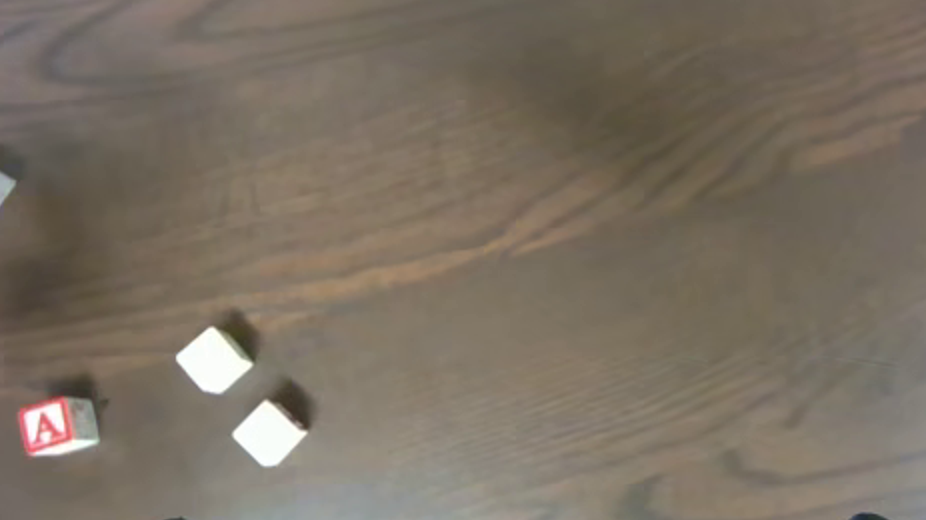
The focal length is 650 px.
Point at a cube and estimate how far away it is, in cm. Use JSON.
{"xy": [57, 423], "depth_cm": 41.0}
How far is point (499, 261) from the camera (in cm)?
47.4
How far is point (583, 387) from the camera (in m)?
0.461
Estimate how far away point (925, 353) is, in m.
0.476
